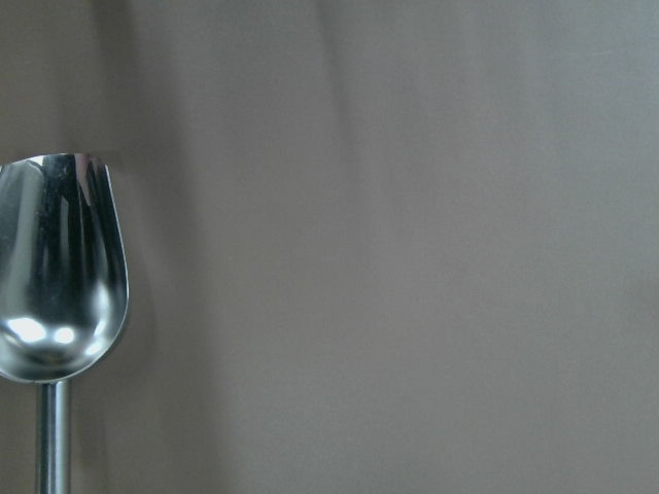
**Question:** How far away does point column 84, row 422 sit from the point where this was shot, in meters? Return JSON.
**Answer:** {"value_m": 0.335}

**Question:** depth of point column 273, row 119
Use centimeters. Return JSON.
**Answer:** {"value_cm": 33.7}

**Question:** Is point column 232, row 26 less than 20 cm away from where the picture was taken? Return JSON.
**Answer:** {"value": false}

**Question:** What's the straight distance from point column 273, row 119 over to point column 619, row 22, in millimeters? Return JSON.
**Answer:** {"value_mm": 266}

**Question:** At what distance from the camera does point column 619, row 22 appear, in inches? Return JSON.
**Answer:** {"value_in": 13.8}

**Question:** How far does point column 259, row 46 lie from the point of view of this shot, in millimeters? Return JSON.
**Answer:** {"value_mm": 335}

